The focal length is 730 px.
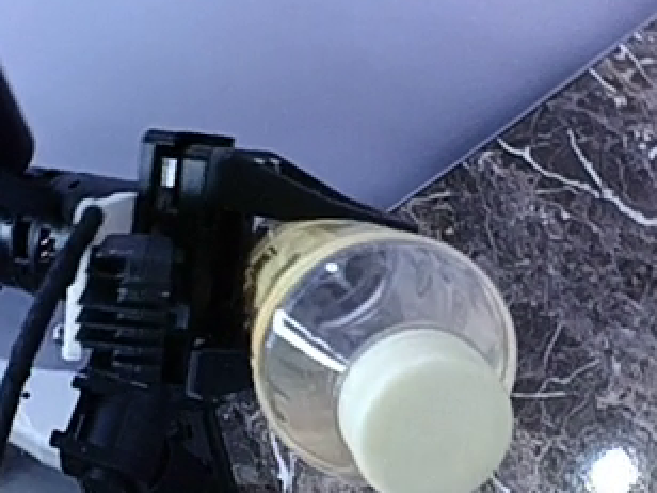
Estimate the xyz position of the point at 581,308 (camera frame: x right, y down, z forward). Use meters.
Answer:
(0.191, 0.048, 0.531)

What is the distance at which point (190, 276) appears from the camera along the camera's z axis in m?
0.255

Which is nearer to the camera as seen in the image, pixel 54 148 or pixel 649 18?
pixel 54 148

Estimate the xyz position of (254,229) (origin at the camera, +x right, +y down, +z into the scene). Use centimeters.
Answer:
(-2.7, -0.6, 26.3)

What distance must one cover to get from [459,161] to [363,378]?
58.6 cm

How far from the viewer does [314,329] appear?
0.152 meters

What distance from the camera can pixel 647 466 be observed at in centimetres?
43.3

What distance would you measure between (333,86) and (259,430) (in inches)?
12.12

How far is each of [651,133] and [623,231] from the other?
0.104m

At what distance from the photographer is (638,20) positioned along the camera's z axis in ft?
2.396

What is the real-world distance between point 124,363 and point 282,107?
0.482 m

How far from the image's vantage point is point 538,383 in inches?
20.11

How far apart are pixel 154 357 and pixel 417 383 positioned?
0.302ft

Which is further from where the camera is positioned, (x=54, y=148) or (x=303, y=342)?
(x=54, y=148)

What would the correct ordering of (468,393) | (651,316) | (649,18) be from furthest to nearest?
(649,18), (651,316), (468,393)

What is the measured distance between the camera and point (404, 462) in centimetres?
12.3

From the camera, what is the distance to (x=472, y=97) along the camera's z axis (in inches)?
27.87

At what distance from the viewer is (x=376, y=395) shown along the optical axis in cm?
12.1

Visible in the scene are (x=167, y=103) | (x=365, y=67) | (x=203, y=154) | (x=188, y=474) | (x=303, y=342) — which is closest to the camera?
(x=303, y=342)

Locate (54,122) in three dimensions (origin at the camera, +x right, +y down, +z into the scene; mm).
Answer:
(-230, -103, 577)

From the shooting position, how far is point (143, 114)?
1.977 feet

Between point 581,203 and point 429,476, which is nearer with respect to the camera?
point 429,476

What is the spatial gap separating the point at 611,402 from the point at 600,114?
0.281 meters
